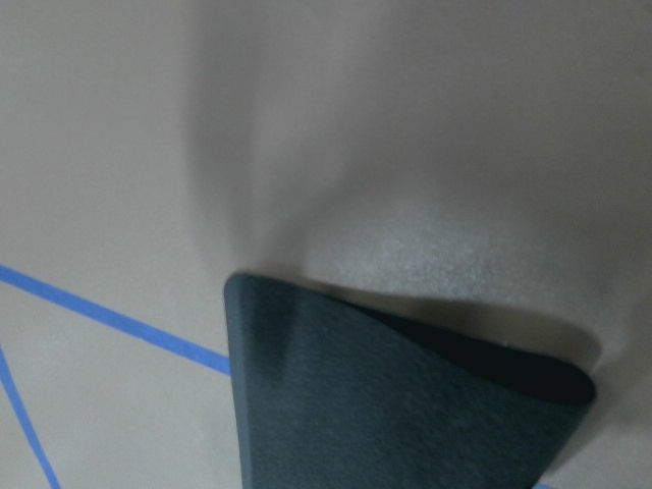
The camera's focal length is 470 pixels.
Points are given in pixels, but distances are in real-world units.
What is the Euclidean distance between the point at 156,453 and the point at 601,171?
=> 9.0 in
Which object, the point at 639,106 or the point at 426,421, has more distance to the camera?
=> the point at 426,421
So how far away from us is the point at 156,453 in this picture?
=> 9.1 in
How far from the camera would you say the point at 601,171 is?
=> 3.6 in
